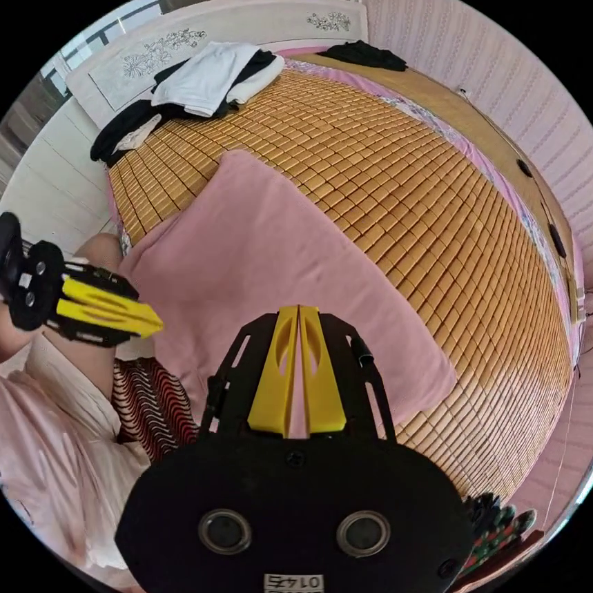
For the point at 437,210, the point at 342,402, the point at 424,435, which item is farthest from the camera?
the point at 437,210

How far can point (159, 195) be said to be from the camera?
34.1 cm

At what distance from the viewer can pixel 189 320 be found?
0.270 meters

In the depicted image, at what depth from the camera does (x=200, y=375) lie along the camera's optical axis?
0.258 meters

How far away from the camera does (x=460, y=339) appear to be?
0.263m

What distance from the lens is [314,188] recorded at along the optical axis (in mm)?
335

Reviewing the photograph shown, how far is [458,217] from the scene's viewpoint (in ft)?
1.039

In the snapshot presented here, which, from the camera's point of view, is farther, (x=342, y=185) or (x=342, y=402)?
(x=342, y=185)

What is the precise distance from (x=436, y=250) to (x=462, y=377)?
9.37 inches

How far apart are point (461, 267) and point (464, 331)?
0.397ft

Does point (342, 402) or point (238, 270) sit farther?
point (238, 270)

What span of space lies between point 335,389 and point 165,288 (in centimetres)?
31.2

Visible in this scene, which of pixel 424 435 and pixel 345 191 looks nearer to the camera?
pixel 424 435

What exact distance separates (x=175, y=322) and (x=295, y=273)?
20.1cm

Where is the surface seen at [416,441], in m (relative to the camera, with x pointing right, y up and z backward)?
(0.202, -0.238, -0.228)

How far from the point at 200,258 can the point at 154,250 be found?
9.8cm

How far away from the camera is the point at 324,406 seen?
0.061 meters

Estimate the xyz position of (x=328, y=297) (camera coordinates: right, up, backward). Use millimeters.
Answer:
(45, -2, -273)

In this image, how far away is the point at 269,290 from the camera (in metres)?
0.279

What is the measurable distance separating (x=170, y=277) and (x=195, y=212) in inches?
4.62

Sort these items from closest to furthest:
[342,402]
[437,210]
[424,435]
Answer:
[342,402]
[424,435]
[437,210]

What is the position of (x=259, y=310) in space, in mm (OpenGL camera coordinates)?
(-54, -19, -273)

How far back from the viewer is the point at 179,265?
280mm
